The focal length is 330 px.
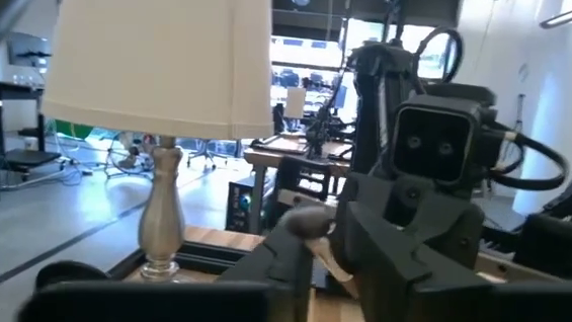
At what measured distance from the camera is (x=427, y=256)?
6.7 cm

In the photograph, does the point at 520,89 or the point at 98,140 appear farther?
the point at 98,140

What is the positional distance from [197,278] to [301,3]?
4256mm

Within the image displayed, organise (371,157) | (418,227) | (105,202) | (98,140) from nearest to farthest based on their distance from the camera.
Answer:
1. (418,227)
2. (371,157)
3. (105,202)
4. (98,140)

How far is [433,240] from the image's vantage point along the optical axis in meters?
0.148

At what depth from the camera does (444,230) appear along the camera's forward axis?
0.151m

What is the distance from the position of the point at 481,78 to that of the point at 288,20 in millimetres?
2475

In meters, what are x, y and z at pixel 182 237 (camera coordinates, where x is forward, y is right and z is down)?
(0.442, -0.137, 0.102)

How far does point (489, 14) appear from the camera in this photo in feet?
11.803

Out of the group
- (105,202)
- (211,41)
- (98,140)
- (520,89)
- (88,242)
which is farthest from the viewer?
(98,140)

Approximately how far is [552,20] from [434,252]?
4.612 metres

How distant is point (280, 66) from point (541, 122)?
3.154 meters

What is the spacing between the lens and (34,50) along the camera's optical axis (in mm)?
3668

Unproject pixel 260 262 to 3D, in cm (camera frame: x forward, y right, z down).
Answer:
(6.6, -0.5, 2.0)

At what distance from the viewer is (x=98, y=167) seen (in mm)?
4188

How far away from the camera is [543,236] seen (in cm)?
15.2

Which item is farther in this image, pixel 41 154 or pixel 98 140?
pixel 98 140

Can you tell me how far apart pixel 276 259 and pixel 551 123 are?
4.388 metres

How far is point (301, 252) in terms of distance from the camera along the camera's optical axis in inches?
2.82

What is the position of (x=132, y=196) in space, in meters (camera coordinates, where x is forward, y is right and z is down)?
(3.447, -1.583, 0.372)

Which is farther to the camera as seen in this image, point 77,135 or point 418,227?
point 77,135

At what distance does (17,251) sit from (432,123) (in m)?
2.814

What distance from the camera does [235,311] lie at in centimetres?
3.6
